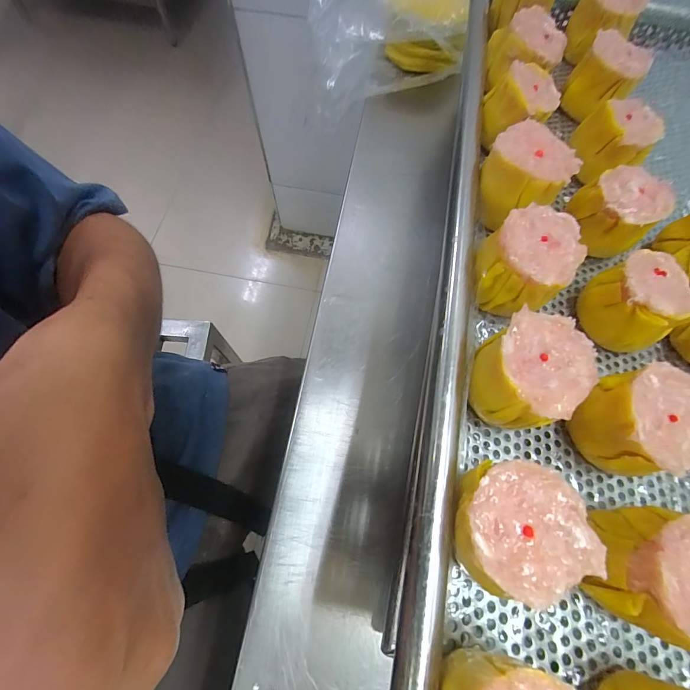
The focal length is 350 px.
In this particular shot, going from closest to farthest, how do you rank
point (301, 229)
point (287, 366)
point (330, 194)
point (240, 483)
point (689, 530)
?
1. point (689, 530)
2. point (240, 483)
3. point (287, 366)
4. point (330, 194)
5. point (301, 229)

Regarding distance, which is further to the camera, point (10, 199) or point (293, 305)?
point (293, 305)

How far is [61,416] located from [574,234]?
0.626 ft

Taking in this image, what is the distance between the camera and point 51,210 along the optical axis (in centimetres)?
23.4

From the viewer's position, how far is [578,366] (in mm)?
116

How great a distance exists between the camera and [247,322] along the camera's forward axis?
4.082 ft

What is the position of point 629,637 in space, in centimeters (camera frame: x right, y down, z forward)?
(9.5, 9.8, 11.7)

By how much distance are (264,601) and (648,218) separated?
9.93 inches

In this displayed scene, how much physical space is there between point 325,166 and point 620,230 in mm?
862

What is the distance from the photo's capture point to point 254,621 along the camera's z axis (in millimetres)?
172

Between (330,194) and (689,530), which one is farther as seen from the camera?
(330,194)

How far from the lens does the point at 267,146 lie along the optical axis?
37.37 inches

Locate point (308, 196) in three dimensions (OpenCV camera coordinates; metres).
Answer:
(-0.110, -0.449, 1.056)

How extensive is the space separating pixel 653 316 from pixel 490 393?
0.07m

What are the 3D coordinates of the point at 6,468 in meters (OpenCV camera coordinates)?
(-0.089, 0.032, 0.091)

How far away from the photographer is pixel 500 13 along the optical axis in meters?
0.22

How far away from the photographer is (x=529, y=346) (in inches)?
4.53

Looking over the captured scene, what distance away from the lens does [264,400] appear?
44.0 centimetres

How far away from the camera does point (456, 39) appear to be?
0.29m

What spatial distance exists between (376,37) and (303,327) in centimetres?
98.3

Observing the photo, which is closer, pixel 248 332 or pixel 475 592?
pixel 475 592

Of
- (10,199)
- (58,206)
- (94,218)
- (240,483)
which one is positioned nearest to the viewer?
(10,199)
